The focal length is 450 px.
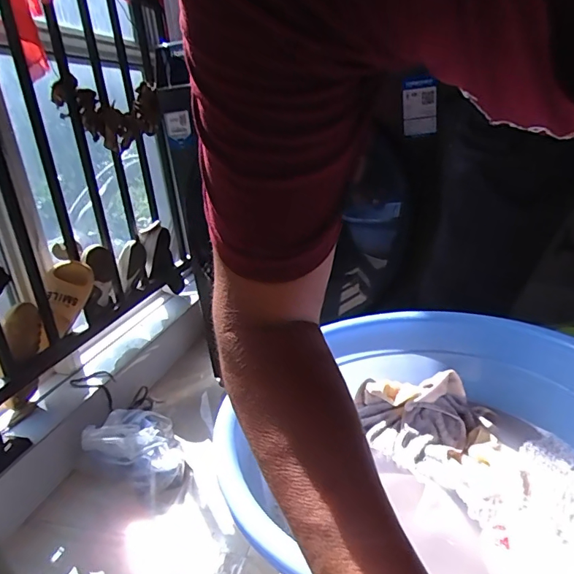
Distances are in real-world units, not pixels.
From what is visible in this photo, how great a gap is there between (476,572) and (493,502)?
0.246ft

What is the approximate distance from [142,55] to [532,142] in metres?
1.28

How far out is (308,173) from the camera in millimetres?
230

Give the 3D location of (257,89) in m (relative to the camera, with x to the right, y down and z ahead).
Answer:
(-0.013, -0.090, 0.203)

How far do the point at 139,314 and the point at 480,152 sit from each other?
1.23 m

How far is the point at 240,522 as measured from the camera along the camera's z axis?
820 mm

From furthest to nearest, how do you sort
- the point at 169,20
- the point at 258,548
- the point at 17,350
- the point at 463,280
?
1. the point at 169,20
2. the point at 17,350
3. the point at 258,548
4. the point at 463,280

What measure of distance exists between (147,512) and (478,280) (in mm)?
765

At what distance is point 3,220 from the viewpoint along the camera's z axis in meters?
1.01

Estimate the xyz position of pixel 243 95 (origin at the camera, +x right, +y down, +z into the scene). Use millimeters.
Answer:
(-20, -88, 206)

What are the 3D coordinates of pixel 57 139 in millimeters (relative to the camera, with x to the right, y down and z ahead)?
(-554, -357, 1078)

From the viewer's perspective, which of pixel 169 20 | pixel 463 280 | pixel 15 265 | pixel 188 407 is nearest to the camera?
pixel 463 280

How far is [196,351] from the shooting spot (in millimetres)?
1506

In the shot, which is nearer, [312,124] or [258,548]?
[312,124]

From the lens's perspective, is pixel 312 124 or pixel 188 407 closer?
pixel 312 124

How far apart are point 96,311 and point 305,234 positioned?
1.07 meters

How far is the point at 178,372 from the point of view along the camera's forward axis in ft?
4.60

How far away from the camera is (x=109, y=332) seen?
135.6cm

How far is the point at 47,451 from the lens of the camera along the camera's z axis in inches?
37.26

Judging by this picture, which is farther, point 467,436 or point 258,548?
point 258,548

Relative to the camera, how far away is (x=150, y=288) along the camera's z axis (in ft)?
4.60

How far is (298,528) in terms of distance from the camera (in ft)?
0.76

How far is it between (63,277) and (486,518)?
977 millimetres
